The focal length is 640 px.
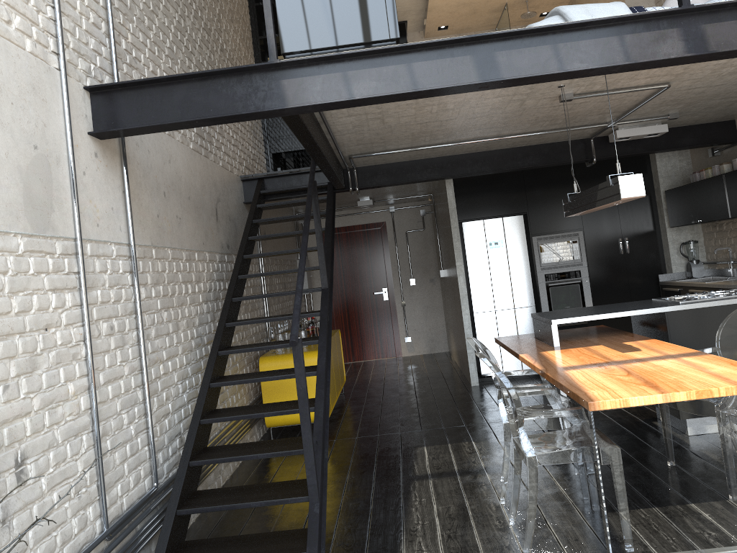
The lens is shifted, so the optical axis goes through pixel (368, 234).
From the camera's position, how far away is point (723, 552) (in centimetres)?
280

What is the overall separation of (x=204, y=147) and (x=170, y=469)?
259 centimetres

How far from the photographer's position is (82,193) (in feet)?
9.91

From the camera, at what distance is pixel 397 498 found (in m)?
3.96

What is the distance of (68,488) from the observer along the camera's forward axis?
2599mm

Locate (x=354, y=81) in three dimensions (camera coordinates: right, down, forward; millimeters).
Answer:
(-70, -763, 3171)

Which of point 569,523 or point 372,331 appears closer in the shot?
point 569,523

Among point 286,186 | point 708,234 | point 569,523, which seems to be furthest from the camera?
point 708,234

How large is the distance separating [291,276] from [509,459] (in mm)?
5481

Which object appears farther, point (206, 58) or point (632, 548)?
point (206, 58)

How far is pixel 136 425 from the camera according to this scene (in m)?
3.30

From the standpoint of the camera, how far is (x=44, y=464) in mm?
2450

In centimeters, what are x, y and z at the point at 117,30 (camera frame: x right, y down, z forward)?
(-146, -119, 370)

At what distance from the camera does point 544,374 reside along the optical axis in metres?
3.63

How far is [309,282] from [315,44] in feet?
21.8

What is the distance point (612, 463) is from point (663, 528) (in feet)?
1.66

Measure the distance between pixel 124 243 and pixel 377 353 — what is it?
7.37 metres

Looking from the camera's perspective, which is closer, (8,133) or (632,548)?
(8,133)

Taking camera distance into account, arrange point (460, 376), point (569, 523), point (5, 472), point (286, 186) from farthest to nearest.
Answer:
point (460, 376) > point (286, 186) > point (569, 523) > point (5, 472)

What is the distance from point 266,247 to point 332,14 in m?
4.34

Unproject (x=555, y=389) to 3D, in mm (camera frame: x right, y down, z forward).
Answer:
(1017, 836, 3455)

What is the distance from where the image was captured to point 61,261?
9.06 ft

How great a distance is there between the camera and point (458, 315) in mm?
7740
